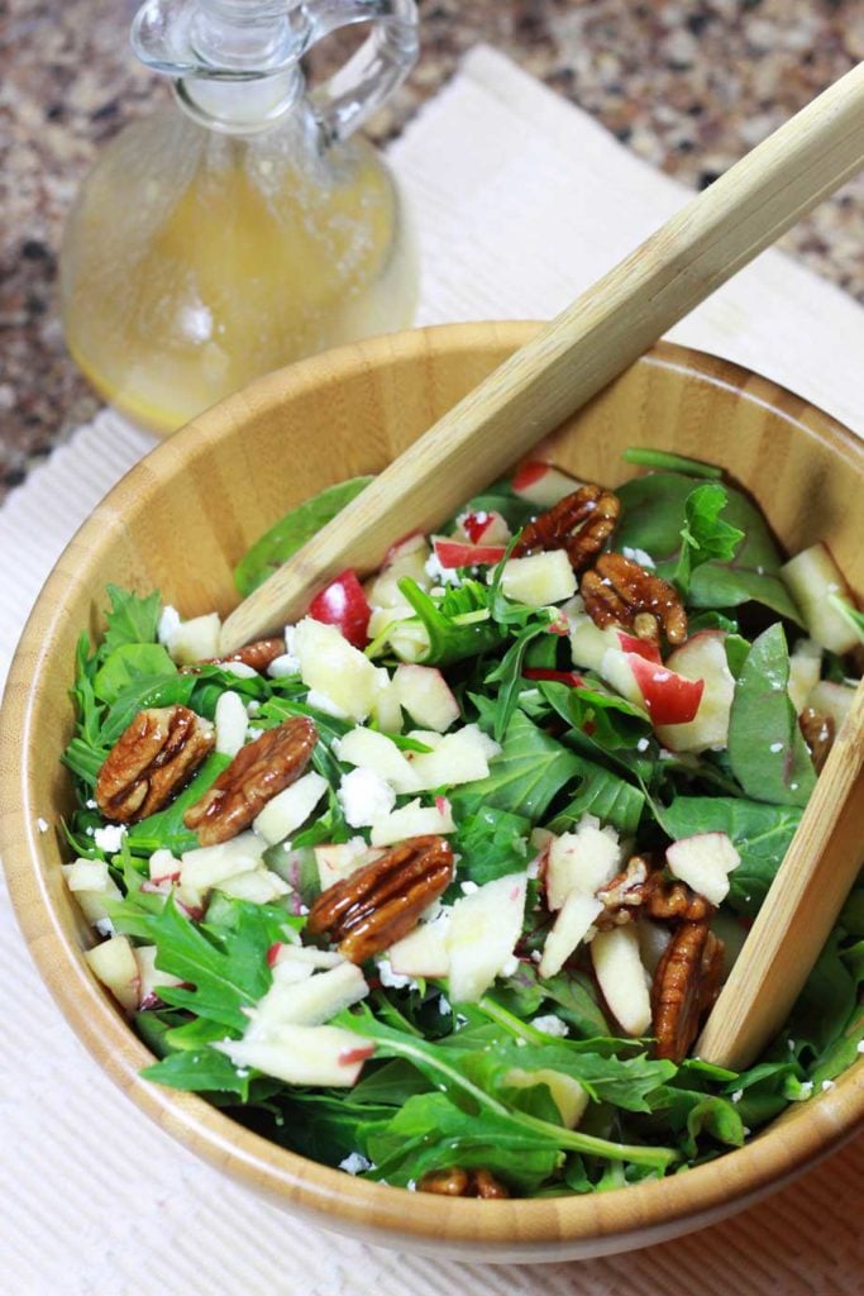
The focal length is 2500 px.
* **Euclidean the diced apple at (304, 1056)–the leafy green at (768, 727) (centimetres):** 14.2
* **pixel (9, 134) depth value (centimetres):** 84.4
* **depth of the diced apple at (304, 1056) (centimetres):** 56.4
* **the candied pecan at (685, 987) / the pecan half at (382, 897) distance (centimetres):** 7.6
* **camera range to the pecan half at (382, 897) (centimetres):** 57.7
* **pixel (9, 134) → pixel (52, 1090) length (centimetres):** 34.2
